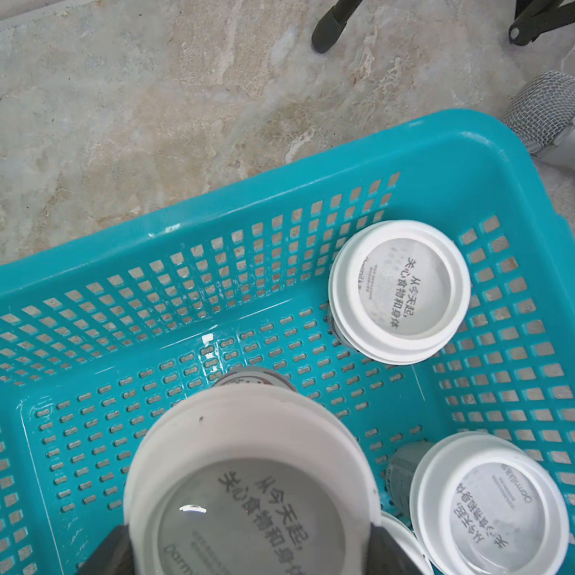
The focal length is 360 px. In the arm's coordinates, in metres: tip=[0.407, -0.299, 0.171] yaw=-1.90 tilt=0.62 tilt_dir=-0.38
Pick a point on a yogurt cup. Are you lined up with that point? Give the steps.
Yogurt cup: pixel (243, 437)
Going straight down, the gripper lands at: (254, 537)
Gap right in the image ≈ -0.002 m
Gap up in the image ≈ 0.026 m
Image right, in the arm's axes = (cos(yaw), sin(yaw)) = (cos(-1.90), sin(-1.90)) = (-0.323, -0.946)
Image up, in the arm's axes = (-sin(yaw), cos(yaw)) = (0.946, -0.323)
Move = gap right × image right + gap up × image up = -0.002 × (-0.323, -0.946) + 0.026 × (0.946, -0.323) = (0.025, -0.007) m
New position = tip + move = (0.407, -0.299) + (0.025, -0.007) = (0.432, -0.306) m
Length of the move = √(0.025² + (-0.007)²) = 0.026 m
Lined up (within 0.02 m)? 0.026 ≥ 0.02, so no
